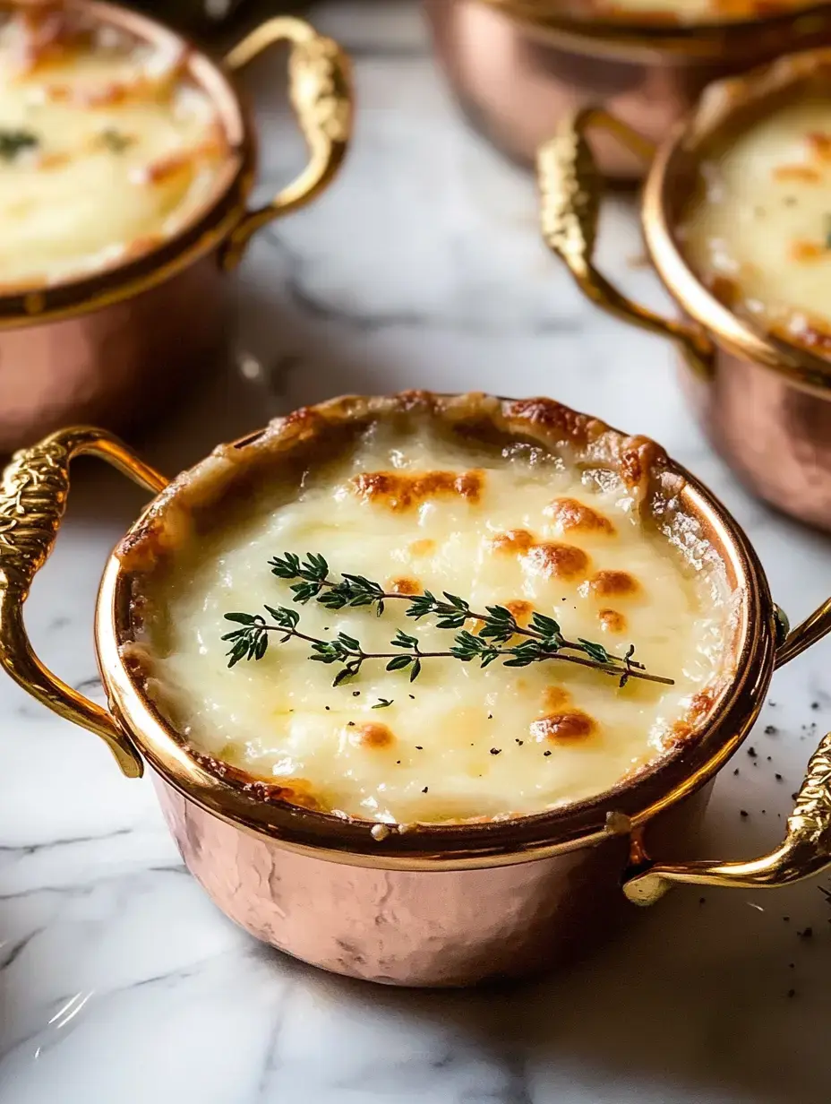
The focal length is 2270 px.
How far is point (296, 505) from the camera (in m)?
0.434
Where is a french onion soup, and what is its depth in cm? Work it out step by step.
Position in the image: (432, 609)
Edges: (132, 609), (732, 609)
Size in pixels = 732 − 132 = 600 px
Real size ≈ 10.8 cm
Depth = focal length × real size / size in pixels = 2270 × 10.8 / 600 = 40.9 cm
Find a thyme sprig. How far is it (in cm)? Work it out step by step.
Position in the image: (407, 645)
Edges: (226, 615), (672, 681)
Size in pixels = √((672 − 226)² + (681 − 615)²) = 451 px
Real size ≈ 7.9 cm
Depth = focal length × real size / size in pixels = 2270 × 7.9 / 451 = 39.8 cm
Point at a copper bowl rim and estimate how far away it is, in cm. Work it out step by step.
Position in the image: (487, 833)
Edges: (145, 756), (758, 707)
Size in pixels = √((758 − 145)² + (756 − 707)²) = 615 px
Real size ≈ 10.3 cm
Depth = focal length × real size / size in pixels = 2270 × 10.3 / 615 = 38.0 cm
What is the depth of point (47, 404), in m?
0.505
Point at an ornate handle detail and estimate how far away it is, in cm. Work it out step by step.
Position in the image: (580, 222)
Edges: (559, 127), (698, 372)
Size in pixels = √((698 − 559)² + (372 − 127)²) = 282 px
Real size ≈ 6.2 cm
Depth = focal length × real size / size in pixels = 2270 × 6.2 / 282 = 49.9 cm
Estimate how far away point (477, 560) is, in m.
0.420
